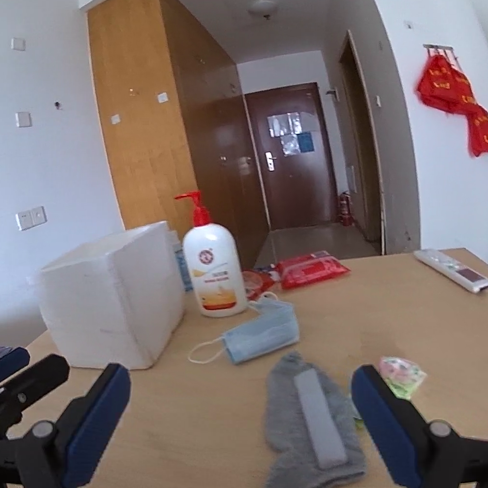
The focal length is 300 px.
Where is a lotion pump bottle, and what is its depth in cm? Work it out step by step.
Pixel: (213, 270)
Edges: (195, 191), (225, 316)
Apparent size = sqrt((225 - 195)^2 + (316 - 191)^2) = 129 px
Physical size: about 19.8 cm
Depth = focal length * physical size / apparent size = 300 * 19.8 / 129 = 46.0 cm
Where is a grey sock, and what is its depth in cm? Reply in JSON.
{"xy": [310, 432], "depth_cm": 21.7}
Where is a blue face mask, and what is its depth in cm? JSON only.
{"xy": [264, 336], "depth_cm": 35.6}
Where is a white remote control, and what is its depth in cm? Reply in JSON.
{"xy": [453, 270], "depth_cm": 40.2}
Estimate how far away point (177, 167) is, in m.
1.69
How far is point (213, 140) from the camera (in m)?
2.09
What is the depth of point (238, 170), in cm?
279.0
